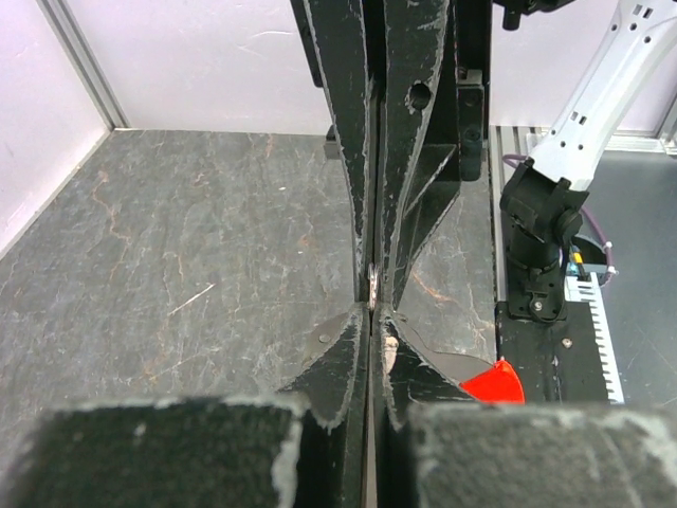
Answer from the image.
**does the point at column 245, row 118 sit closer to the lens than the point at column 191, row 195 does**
no

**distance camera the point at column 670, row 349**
roughly 19 inches

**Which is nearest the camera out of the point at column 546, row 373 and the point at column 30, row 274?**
the point at column 546, row 373

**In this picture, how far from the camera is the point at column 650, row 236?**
roughly 23 inches

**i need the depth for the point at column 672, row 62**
roughly 26 inches

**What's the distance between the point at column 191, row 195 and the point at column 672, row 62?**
roughly 30 inches

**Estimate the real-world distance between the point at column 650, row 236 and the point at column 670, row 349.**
roughly 7 inches

